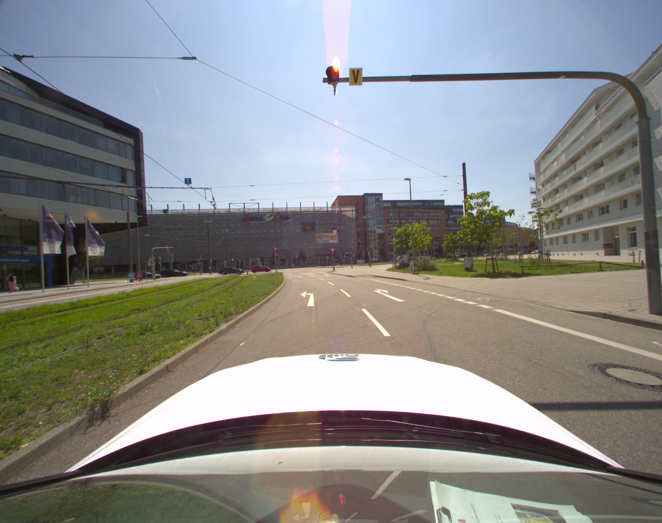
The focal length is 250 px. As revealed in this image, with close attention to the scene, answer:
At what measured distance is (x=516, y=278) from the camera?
1381 centimetres

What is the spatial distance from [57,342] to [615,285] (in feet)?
53.8

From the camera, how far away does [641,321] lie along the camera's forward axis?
16.9 ft

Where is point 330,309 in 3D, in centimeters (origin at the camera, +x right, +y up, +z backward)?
(-18, -160, -816)

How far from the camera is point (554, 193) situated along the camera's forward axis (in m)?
46.1

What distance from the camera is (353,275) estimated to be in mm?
27782

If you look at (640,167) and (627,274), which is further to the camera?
(627,274)

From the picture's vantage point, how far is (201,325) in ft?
20.2

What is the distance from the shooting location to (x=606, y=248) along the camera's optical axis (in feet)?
107

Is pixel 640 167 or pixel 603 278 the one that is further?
pixel 603 278

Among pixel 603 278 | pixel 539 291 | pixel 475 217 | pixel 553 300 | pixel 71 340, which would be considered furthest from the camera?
pixel 475 217

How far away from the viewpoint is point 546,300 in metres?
7.87

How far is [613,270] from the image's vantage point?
14.6 m

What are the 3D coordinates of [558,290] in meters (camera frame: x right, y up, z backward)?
(8.19, -1.09, -9.09)

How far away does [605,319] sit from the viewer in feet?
18.7

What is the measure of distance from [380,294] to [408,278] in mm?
8553

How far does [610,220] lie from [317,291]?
39.2 metres

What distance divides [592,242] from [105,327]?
171 feet

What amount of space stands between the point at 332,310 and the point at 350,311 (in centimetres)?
60

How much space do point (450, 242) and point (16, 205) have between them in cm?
6414

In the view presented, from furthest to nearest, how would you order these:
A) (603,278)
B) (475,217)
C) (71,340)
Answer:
(475,217), (603,278), (71,340)

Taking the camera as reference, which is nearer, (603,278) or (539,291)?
(539,291)

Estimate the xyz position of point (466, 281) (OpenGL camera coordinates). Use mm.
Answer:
(7520, -1220, -14260)
